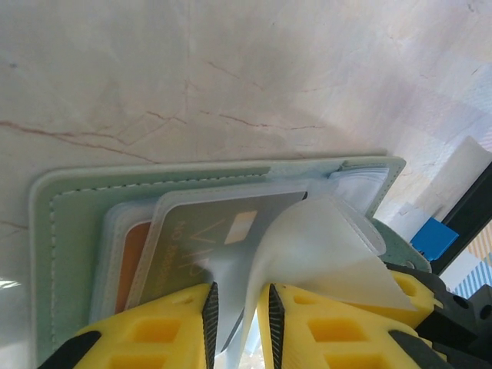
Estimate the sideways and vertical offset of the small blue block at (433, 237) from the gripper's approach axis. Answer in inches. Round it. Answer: right 9 in, down 5 in
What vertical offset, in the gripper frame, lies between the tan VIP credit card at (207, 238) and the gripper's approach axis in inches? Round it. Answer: up 1 in
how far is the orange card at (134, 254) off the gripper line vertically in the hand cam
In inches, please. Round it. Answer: up 1 in
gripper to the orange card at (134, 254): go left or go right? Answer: left
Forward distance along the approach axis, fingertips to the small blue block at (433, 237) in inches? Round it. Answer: 9 in
